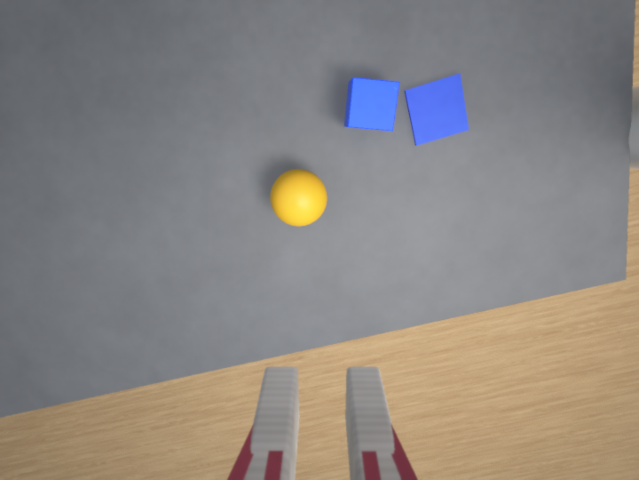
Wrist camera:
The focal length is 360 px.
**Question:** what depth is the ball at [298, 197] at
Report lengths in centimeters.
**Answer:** 33.1

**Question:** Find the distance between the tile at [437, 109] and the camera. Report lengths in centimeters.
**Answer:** 35.9

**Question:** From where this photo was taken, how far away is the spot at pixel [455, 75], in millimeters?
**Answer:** 349

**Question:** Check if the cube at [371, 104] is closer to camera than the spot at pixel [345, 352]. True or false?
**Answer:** true

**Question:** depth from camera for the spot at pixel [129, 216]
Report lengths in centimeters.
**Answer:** 39.1

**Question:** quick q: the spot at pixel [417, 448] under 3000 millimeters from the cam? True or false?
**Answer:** true

